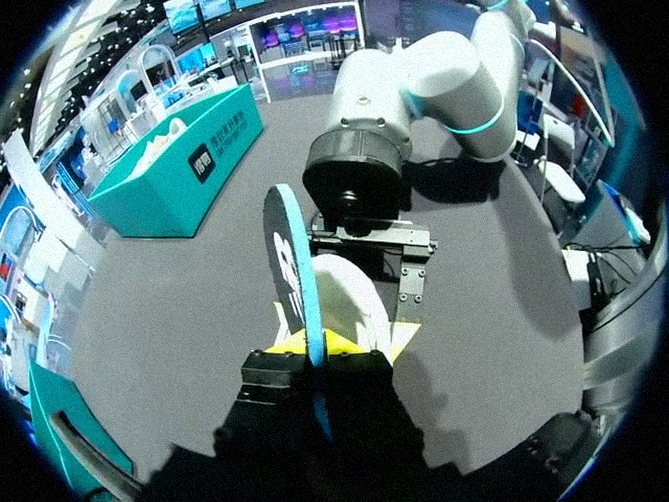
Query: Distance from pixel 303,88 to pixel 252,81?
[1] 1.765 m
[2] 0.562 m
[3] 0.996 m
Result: 1
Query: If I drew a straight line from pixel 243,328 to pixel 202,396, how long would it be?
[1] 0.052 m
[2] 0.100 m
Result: 2
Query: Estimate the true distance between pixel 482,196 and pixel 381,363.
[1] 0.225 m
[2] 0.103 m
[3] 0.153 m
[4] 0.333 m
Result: 4
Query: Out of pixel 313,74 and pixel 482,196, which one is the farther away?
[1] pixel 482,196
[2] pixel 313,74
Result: 2
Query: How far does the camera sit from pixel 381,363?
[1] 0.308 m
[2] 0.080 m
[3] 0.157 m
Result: 2
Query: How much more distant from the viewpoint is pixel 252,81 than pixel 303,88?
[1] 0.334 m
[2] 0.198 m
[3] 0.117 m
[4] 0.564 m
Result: 4
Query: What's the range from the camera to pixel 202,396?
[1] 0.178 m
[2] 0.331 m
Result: 1
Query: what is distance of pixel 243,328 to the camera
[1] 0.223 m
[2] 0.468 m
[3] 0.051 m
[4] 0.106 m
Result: 1
